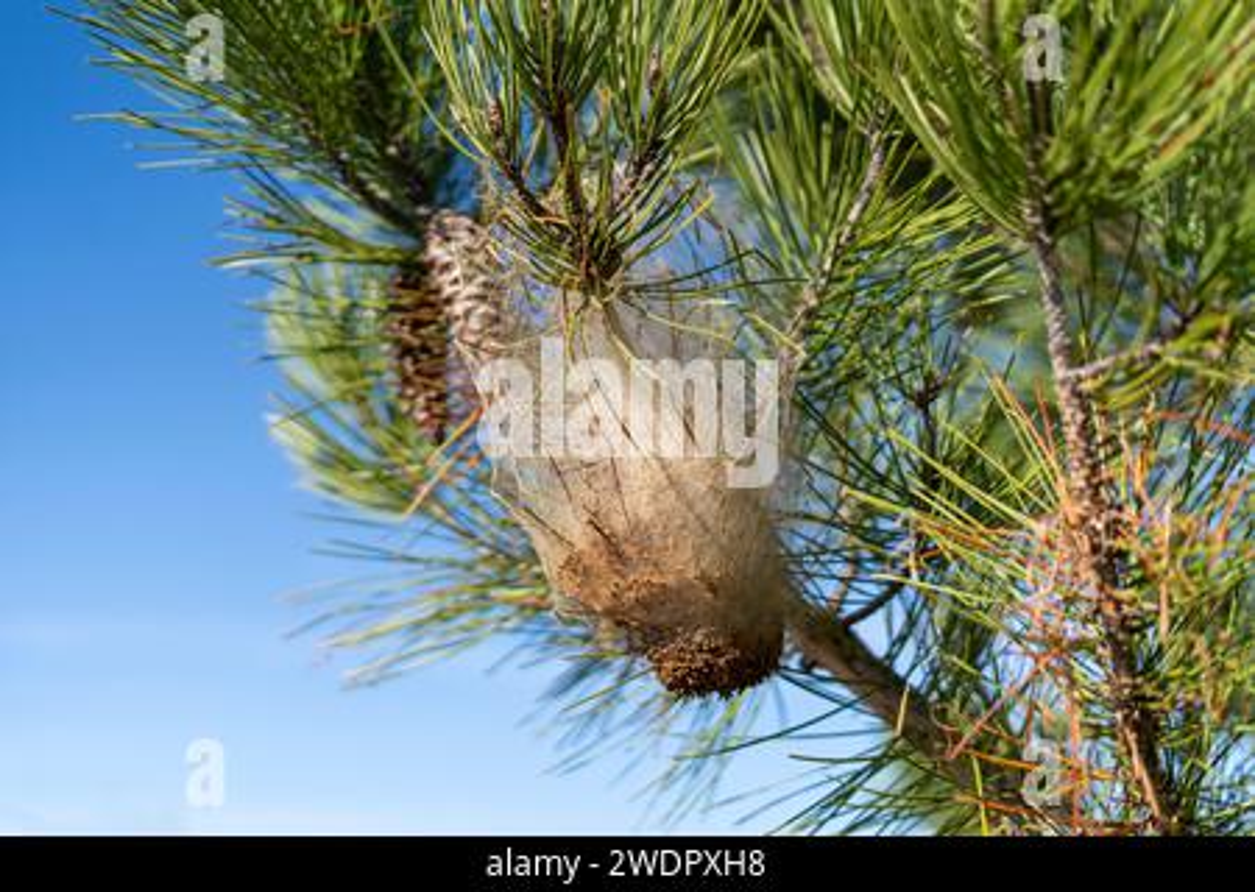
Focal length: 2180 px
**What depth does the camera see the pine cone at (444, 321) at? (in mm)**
826 mm

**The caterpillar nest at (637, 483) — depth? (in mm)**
663 mm

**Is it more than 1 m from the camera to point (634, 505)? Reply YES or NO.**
NO

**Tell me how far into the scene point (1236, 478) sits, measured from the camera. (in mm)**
629 mm

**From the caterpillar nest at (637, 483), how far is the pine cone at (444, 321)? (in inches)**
7 in

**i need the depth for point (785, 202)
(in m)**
0.77 m

